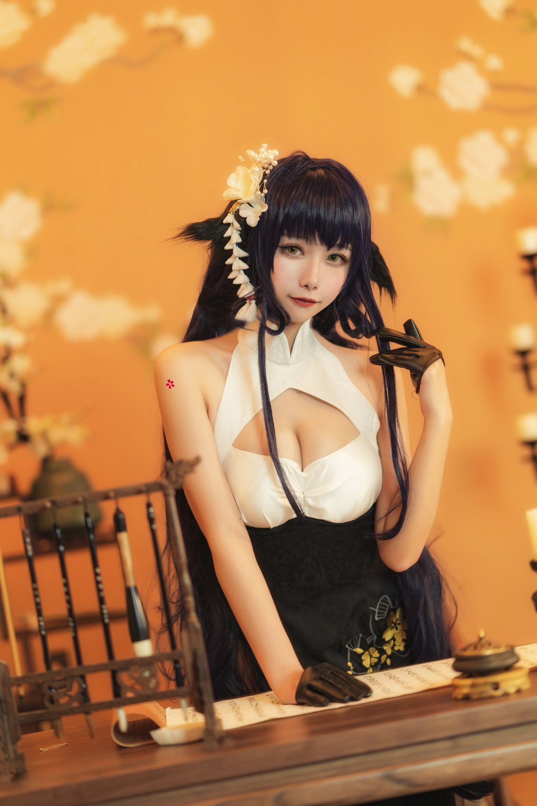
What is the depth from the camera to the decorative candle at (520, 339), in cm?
420.0
